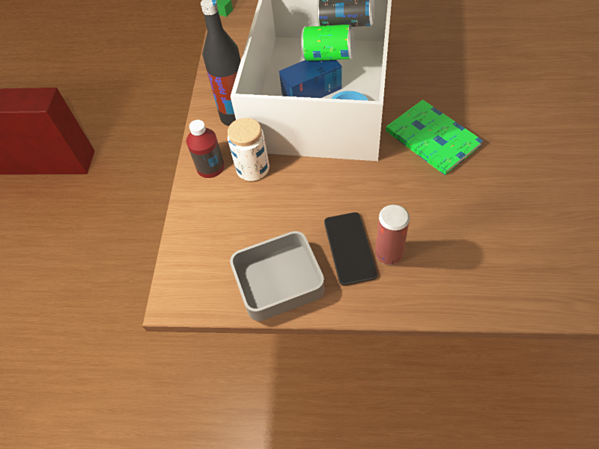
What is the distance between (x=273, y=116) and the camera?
1.09 meters

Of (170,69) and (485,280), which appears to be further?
(170,69)

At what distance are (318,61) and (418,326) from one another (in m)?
0.65

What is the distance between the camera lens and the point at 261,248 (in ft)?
3.36

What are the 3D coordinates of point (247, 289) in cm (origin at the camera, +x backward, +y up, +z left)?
(-101.0, -12.4, 9.9)

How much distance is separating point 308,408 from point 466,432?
0.52 m

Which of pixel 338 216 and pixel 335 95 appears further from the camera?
pixel 335 95

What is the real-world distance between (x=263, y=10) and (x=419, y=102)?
1.384 feet

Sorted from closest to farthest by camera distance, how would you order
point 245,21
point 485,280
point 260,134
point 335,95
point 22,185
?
point 485,280, point 260,134, point 335,95, point 245,21, point 22,185

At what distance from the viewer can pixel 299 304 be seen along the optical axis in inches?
38.52

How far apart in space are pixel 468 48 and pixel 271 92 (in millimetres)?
507

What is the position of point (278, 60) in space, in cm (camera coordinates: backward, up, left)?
(-135.3, 41.8, 5.4)

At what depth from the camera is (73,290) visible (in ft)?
6.89

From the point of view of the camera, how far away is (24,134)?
7.218 ft

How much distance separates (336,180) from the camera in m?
1.14

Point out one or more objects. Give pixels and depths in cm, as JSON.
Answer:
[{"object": "cube", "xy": [224, 7], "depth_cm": 144.3}, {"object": "bottle", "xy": [204, 150], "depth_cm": 109.1}, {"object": "tray", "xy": [277, 275], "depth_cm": 102.2}]

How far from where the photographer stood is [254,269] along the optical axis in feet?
3.39

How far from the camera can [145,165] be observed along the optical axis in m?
2.42
